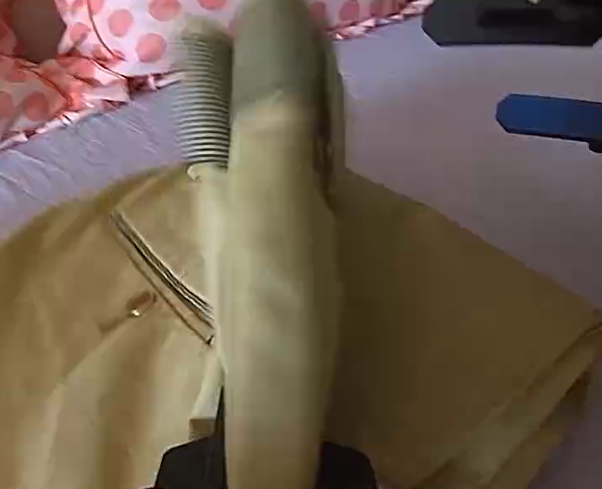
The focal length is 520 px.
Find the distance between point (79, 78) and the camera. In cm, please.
42.9 centimetres.

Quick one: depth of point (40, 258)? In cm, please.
The camera is 18.9 centimetres from point (40, 258).

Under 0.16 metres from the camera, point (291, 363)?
Yep.

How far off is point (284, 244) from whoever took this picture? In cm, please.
That's 9.1 centimetres.

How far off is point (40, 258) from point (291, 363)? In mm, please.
It comes to 146 millimetres.

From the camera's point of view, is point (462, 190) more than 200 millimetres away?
Yep.

